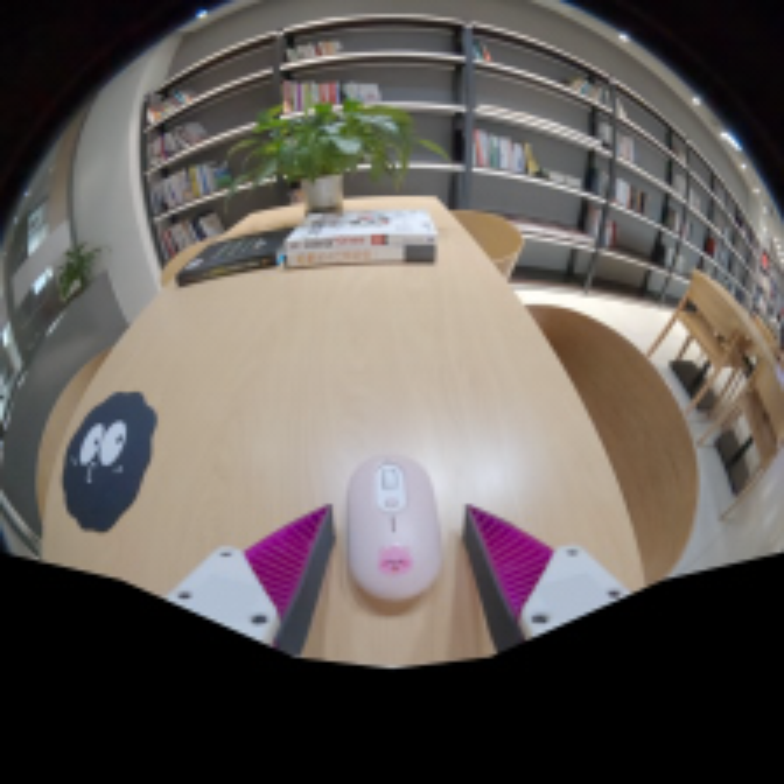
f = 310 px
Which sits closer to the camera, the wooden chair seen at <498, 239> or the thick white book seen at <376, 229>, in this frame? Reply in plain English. The wooden chair seen at <498, 239> and the thick white book seen at <376, 229> differ in depth, and the closer of them is the thick white book.
